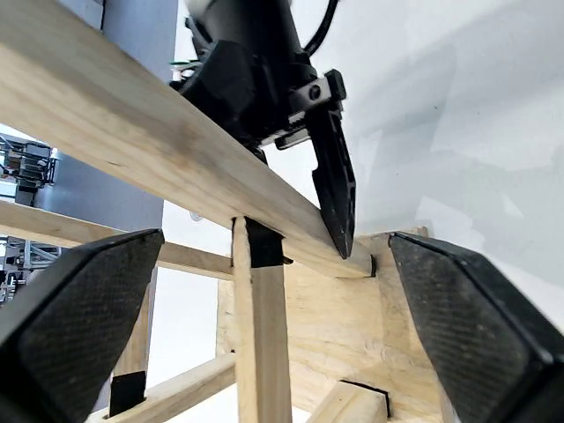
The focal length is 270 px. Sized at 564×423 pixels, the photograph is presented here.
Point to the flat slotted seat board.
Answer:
(339, 330)

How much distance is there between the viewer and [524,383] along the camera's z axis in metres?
0.098
